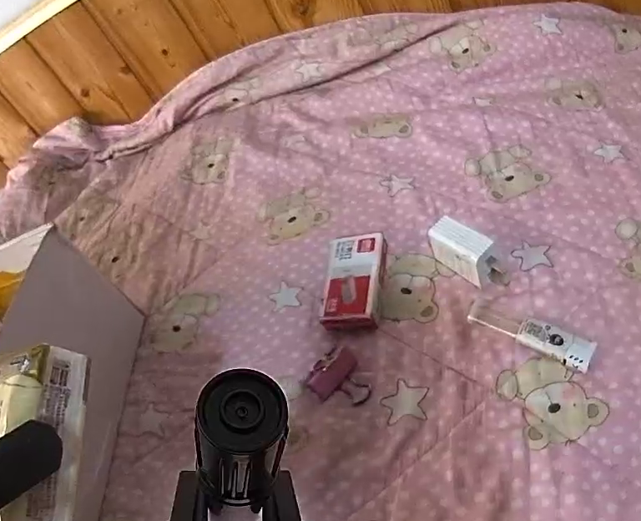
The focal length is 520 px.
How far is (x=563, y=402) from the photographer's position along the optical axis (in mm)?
253

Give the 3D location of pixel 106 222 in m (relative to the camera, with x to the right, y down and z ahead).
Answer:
(-0.220, -0.045, 0.505)

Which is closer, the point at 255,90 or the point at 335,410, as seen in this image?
the point at 335,410

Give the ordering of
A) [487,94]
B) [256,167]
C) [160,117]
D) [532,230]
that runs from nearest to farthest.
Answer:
[532,230]
[487,94]
[256,167]
[160,117]

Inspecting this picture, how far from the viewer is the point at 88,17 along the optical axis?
0.51 meters

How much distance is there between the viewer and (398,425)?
0.913 feet

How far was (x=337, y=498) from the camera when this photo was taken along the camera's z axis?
260mm

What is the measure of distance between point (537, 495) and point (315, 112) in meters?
0.40

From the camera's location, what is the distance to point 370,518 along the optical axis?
0.810ft

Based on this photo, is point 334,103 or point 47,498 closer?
point 47,498

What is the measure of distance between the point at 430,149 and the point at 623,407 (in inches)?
10.24

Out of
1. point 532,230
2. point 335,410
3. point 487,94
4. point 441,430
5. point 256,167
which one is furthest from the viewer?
point 256,167

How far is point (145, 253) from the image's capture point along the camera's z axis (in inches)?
18.05

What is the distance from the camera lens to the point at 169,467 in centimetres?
30.6

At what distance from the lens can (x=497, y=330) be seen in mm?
297

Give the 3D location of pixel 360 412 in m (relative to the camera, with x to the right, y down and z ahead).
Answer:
(0.025, 0.088, 0.292)

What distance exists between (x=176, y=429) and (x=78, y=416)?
184mm

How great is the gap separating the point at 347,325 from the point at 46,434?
0.714 ft

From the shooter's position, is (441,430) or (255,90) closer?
(441,430)

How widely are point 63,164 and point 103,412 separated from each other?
0.41 m

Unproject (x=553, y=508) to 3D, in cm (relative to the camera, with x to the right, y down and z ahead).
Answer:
(12.2, 11.5, 21.7)

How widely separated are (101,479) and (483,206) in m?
0.34

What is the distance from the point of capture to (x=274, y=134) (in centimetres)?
50.5
